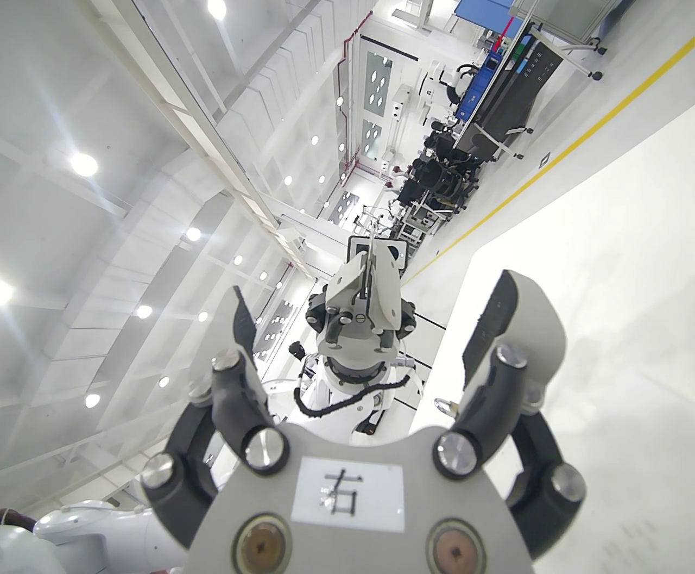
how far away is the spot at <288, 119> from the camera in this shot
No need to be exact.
roughly 186 in
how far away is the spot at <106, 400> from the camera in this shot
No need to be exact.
roughly 146 in
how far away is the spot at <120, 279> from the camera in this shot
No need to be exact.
roughly 127 in
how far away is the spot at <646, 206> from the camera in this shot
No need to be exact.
roughly 10 in
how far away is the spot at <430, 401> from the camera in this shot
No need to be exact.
roughly 23 in
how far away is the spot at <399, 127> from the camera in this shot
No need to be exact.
roughly 249 in
